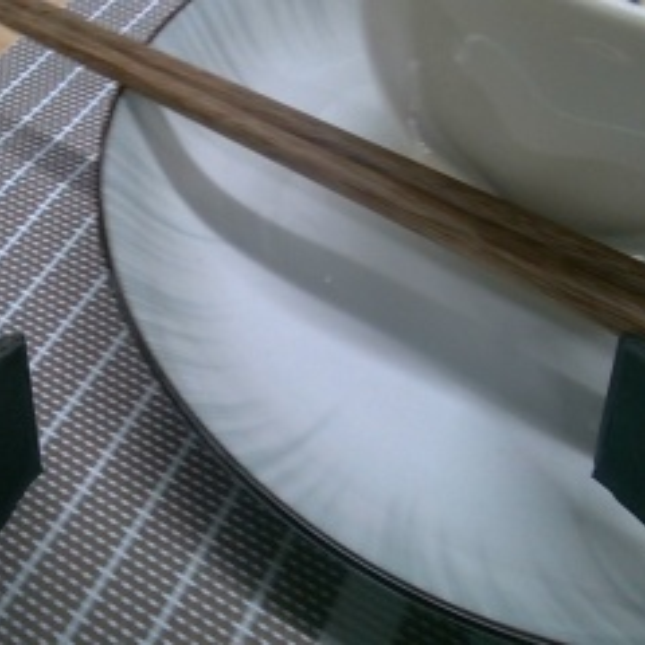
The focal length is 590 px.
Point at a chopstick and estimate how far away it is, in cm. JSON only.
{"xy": [447, 208], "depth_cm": 10.0}
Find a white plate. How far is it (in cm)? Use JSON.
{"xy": [339, 444], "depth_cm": 10.4}
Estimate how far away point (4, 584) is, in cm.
10.2
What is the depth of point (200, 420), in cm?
8.3
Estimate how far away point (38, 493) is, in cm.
11.0
